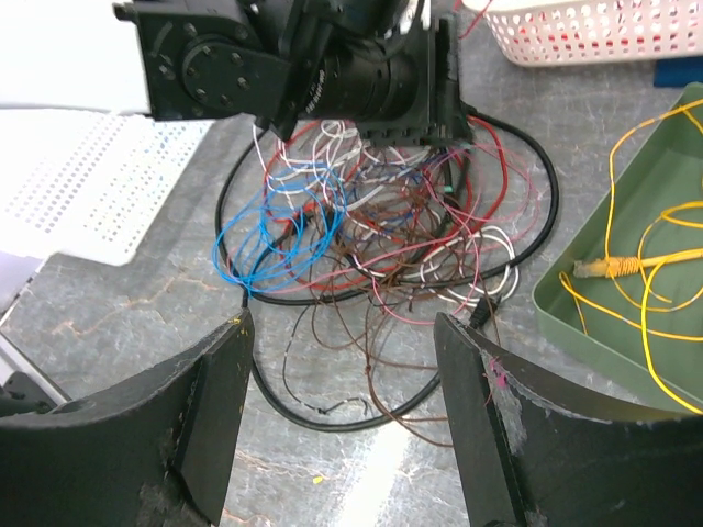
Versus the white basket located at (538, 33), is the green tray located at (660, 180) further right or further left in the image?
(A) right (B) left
A
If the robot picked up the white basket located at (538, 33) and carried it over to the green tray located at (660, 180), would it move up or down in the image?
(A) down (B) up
A
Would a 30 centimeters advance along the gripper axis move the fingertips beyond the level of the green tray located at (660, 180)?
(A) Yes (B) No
A
